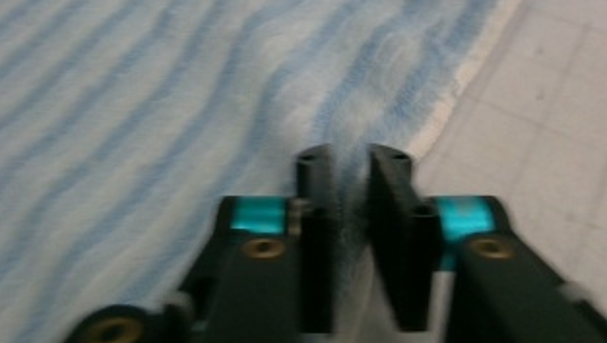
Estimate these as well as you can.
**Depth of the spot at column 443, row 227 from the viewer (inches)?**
2.9 inches

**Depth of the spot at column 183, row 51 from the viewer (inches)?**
5.6 inches

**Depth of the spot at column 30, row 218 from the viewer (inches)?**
4.5 inches

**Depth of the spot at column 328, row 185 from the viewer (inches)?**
3.2 inches

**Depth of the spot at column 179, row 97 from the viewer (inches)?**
5.2 inches

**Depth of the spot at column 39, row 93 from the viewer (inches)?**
5.4 inches

